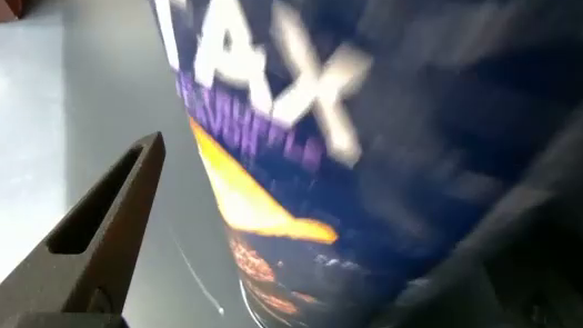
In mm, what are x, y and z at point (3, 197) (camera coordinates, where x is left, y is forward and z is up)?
(165, 206, -19)

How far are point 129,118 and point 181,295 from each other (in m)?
0.128

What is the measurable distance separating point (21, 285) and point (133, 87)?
0.717ft

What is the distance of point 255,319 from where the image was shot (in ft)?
0.558

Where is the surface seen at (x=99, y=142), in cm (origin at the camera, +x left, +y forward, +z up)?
(12.3, 23.1, 1.4)

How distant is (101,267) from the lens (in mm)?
77

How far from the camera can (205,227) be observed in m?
0.196

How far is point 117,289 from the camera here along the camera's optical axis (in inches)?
3.33

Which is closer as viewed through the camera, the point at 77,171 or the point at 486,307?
the point at 486,307

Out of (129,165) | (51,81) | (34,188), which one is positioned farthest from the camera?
(51,81)

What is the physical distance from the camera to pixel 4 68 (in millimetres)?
272

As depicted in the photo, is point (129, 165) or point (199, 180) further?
point (199, 180)

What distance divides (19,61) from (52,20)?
0.180 ft

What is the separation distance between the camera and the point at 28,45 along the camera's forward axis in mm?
289

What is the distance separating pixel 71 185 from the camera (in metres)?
0.212

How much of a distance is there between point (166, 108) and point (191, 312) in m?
0.138

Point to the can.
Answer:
[293,157]

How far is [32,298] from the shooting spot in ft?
0.212
